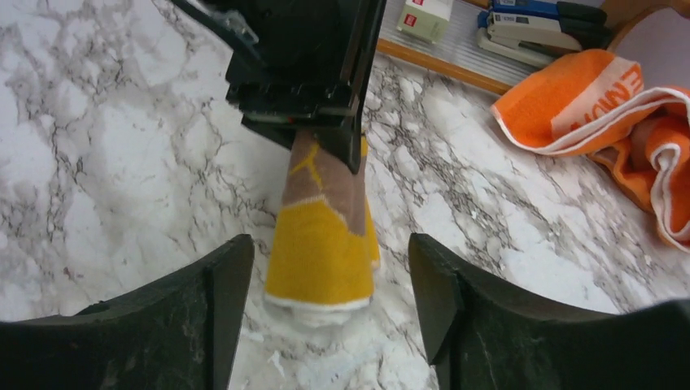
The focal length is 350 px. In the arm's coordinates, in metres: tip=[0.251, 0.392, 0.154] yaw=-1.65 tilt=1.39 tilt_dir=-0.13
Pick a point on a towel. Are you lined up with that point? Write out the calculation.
Towel: pixel (324, 253)
Where the gripper would land if lowered straight down: (305, 290)
Error right in the picture ≈ 0.009 m
Error up in the picture ≈ 0.020 m
Picture right, in the arm's axes = (cos(yaw), sin(yaw)) = (cos(-1.65), sin(-1.65)) = (-0.079, -0.997)
Picture up, in the arm's axes = (-sin(yaw), cos(yaw)) = (0.997, -0.079)
Move = error right * picture right + error up * picture up = 0.009 * (-0.079, -0.997) + 0.020 * (0.997, -0.079) = (0.019, -0.011) m
Target = tip + move = (0.251, 0.392) + (0.019, -0.011) = (0.270, 0.381) m
Distance to move = sqrt(0.019^2 + (-0.011)^2) = 0.022 m
Lined up (within 0.02 m)? 0.022 >= 0.02, so no
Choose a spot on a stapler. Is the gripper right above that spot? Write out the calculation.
Stapler: pixel (530, 30)
Where the gripper would land if lowered straight down: (305, 290)
Error right in the picture ≈ 0.259 m
Error up in the picture ≈ 0.325 m
Picture right, in the arm's axes = (cos(yaw), sin(yaw)) = (cos(-1.65), sin(-1.65)) = (-0.079, -0.997)
Picture up, in the arm's axes = (-sin(yaw), cos(yaw)) = (0.997, -0.079)
Move = error right * picture right + error up * picture up = 0.259 * (-0.079, -0.997) + 0.325 * (0.997, -0.079) = (0.304, -0.284) m
Target = tip + move = (0.251, 0.392) + (0.304, -0.284) = (0.555, 0.108) m
Distance to move = sqrt(0.304^2 + (-0.284)^2) = 0.416 m
Lined up (within 0.02 m)? 0.416 >= 0.02, so no
